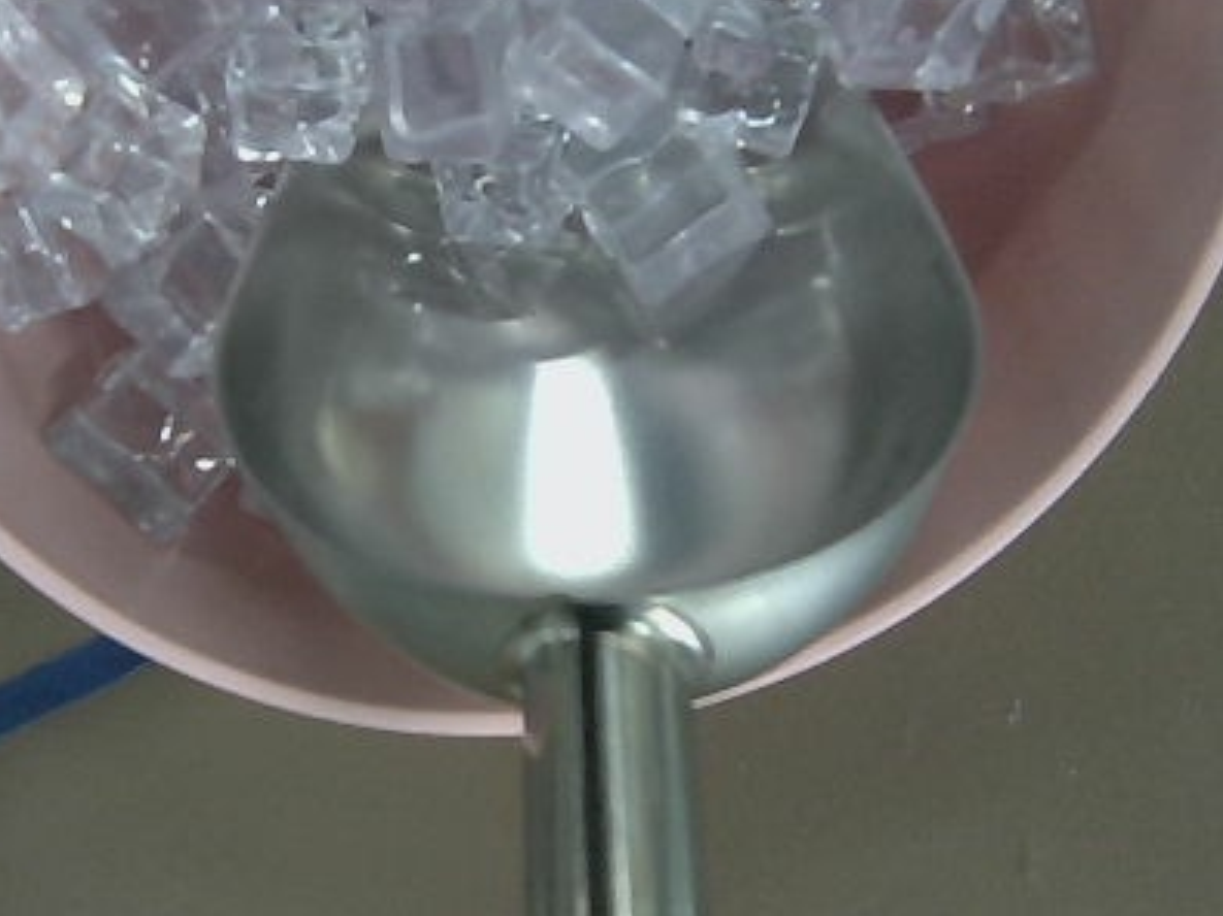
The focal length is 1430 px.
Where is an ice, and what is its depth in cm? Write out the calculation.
Location: (147, 437)
Edge pixels: (93, 389), (211, 494)
Span in pixels = √((211 − 93)² + (494 − 389)²) = 158 px
Actual span ≈ 2.5 cm
Distance = focal length × actual span ÷ span in pixels = 1430 × 2.5 ÷ 158 = 22.6 cm
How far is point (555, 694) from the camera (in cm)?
14.6
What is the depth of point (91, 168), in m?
0.218
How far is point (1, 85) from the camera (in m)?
0.213
